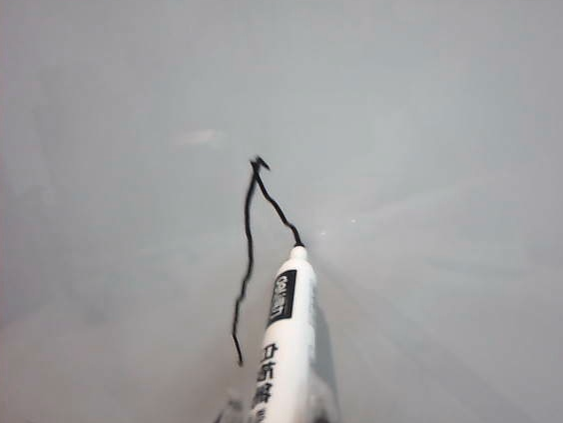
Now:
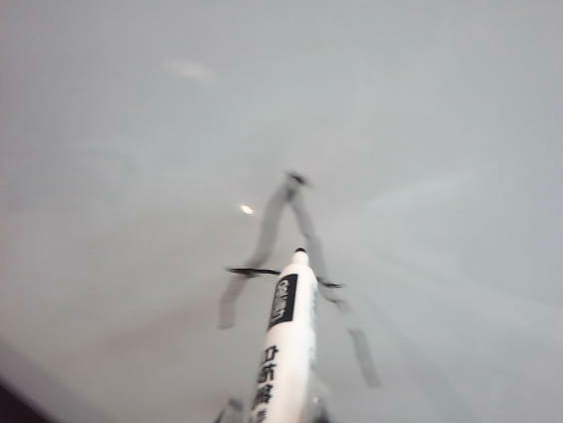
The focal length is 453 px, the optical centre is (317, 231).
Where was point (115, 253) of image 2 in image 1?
[118, 321]
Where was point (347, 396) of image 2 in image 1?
[390, 412]
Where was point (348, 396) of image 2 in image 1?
[392, 411]
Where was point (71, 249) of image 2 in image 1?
[82, 331]
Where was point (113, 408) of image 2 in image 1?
out of view
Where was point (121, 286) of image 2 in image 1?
[134, 355]
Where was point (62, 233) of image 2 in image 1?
[70, 317]
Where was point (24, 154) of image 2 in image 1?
[18, 247]
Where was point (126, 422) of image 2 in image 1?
out of view
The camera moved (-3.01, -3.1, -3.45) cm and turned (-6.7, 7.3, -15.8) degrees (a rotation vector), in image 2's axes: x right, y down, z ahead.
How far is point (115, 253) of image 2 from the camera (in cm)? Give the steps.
Same point in image 1: (118, 321)
Lens distortion: small
Without the rotation = (118, 321) rotated by (6.7, -7.3, 15.8) degrees = (36, 203)
Disparity in x = 36 - 115 = -79 px
Pixels from centre = 36 - 317 = -281 px
Depth = (focal length * move right - pixels from centre * move ahead) / disparity = (453 * (-3.01) - (-281) * (-3.45)) / (-79) = (-1363.53 - 969.45) / (-79) = -2332.98 / (-79) = 29.5 cm
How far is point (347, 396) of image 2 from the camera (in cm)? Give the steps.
Same point in image 1: (390, 412)
Lens distortion: small
Without the rotation = (390, 412) rotated by (6.7, -7.3, 15.8) degrees = (288, 357)
Disparity in x = 288 - 347 = -59 px
Pixels from centre = 288 - 317 = -29 px
Depth = (focal length * move right - pixels from centre * move ahead) / disparity = (453 * (-3.01) - (-29) * (-3.45)) / (-59) = (-1363.53 - 100.05) / (-59) = -1463.58 / (-59) = 24.8 cm
